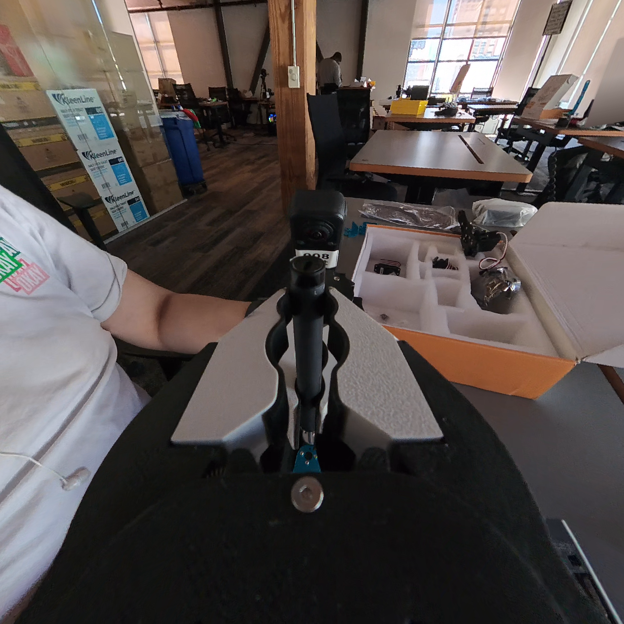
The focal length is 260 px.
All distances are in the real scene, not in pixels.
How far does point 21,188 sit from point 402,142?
1.950 m

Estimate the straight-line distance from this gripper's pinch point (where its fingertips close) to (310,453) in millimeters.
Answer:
190

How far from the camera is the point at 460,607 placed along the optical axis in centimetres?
3.8

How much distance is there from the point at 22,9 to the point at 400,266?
9.305 feet

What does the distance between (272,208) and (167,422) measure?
3.099 m

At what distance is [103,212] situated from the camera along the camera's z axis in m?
2.271

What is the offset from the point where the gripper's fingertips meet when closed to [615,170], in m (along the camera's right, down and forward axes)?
(1.753, -0.805, 1.357)

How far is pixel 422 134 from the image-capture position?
1.893 meters

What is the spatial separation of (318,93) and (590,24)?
5.074m

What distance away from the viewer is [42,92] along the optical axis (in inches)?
69.15

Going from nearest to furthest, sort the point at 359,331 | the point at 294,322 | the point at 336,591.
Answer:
the point at 336,591, the point at 359,331, the point at 294,322

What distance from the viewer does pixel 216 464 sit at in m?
0.061

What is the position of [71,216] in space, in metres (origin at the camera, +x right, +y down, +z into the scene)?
(-1.956, -0.773, 2.128)

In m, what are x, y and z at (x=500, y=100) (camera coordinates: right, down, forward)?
(3.541, -3.962, 4.913)

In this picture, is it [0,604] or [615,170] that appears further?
[615,170]

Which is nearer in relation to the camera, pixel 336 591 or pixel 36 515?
pixel 336 591

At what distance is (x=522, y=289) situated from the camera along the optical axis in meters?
0.429

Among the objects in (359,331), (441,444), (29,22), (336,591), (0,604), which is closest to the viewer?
(336,591)

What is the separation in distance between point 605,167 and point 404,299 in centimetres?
213.9

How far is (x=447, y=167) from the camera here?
3.771 ft

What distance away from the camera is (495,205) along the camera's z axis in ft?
2.577

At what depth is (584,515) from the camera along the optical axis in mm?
266

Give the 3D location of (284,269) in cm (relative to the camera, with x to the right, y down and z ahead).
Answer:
(-5.9, -9.2, 56.6)

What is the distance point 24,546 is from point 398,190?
2938mm

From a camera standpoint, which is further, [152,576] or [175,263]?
[175,263]

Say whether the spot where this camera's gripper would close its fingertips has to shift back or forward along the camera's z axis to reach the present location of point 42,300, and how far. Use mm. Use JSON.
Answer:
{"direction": "forward", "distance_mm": 139}

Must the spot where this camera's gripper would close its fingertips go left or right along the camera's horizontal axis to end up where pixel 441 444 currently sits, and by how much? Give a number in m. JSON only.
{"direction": "right", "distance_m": 0.033}
